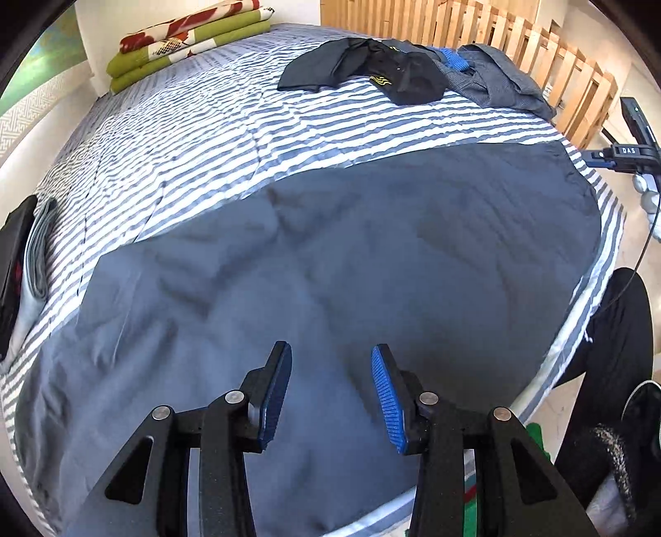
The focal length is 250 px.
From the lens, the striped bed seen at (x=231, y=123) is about 325 mm away.
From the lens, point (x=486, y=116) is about 368 mm away.
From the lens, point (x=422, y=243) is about 210 mm away.
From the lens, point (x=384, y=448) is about 143 mm away.
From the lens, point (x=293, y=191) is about 224 mm away.
